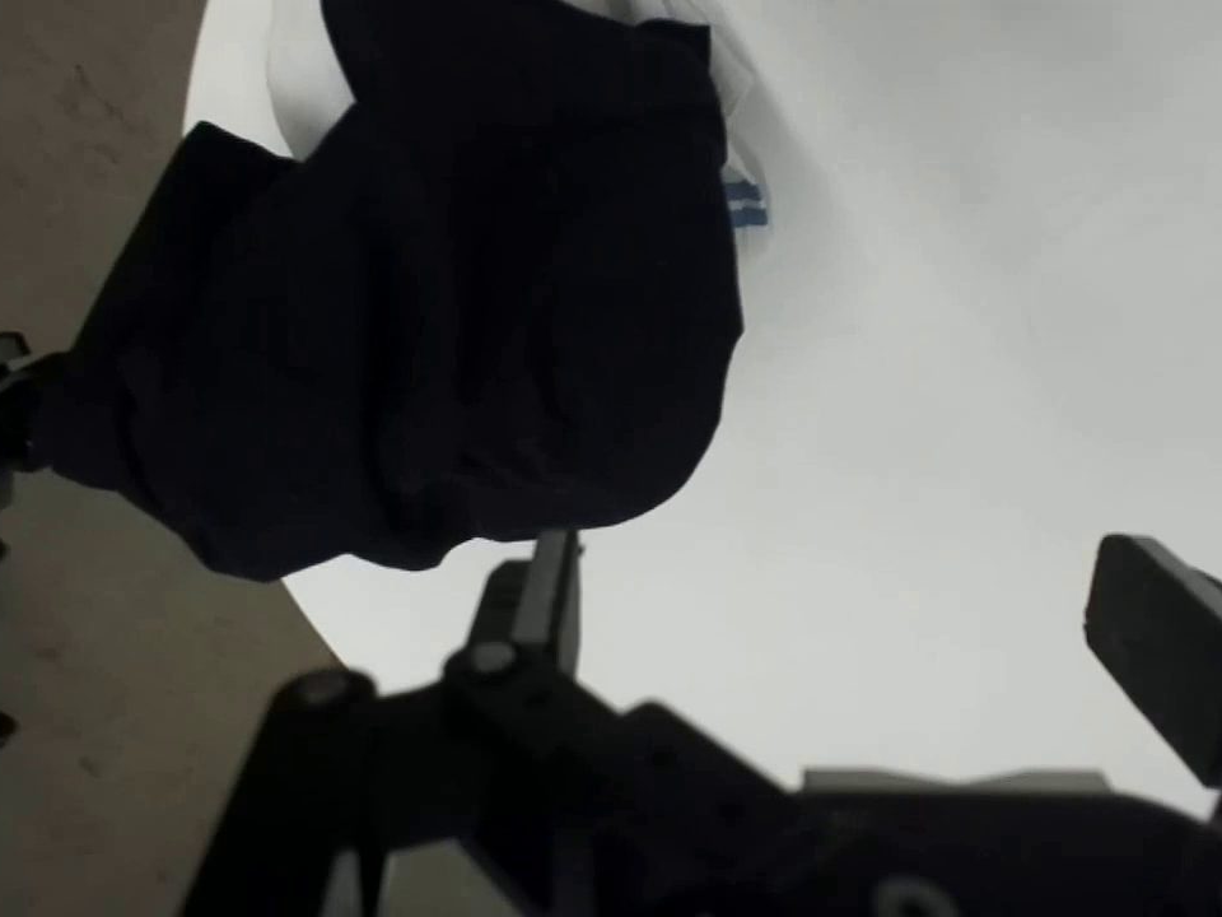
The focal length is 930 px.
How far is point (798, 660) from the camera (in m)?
0.662
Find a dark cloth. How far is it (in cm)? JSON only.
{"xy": [396, 361], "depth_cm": 29.3}
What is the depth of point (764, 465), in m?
0.597
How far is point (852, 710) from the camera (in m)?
0.677
